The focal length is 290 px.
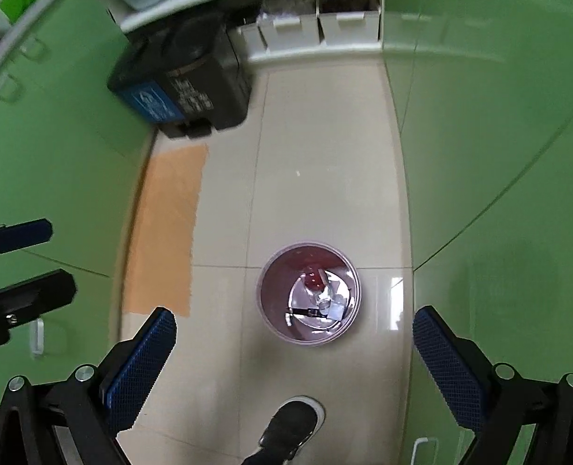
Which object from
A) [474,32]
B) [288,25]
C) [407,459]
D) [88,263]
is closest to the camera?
[474,32]

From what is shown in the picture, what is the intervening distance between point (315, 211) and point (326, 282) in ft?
0.701

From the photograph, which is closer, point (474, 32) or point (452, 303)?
point (474, 32)

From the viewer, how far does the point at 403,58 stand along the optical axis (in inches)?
22.74

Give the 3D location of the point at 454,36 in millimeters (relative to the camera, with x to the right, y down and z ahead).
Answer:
(212, -251, 255)

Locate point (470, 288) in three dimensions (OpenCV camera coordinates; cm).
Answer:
(22.7, 7.0, 29.9)

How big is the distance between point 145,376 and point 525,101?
287mm

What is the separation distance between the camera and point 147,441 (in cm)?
72.1

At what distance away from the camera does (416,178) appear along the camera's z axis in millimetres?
631

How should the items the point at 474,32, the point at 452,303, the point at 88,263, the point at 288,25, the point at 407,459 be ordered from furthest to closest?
the point at 288,25
the point at 88,263
the point at 407,459
the point at 452,303
the point at 474,32

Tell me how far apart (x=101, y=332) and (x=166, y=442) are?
1.413ft

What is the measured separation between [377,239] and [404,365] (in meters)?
0.348

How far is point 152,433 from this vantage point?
0.727 metres

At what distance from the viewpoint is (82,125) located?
67.7 centimetres

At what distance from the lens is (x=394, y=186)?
2.572 feet

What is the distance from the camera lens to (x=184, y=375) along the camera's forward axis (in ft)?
2.514

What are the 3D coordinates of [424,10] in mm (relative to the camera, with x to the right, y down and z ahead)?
(228, -376, 334)

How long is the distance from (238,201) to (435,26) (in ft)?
2.370

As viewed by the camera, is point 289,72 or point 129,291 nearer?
point 129,291

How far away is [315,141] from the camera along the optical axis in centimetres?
88.6

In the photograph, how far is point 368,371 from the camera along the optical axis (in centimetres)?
66.0

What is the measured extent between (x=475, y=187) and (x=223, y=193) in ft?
2.491

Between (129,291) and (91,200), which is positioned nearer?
(91,200)
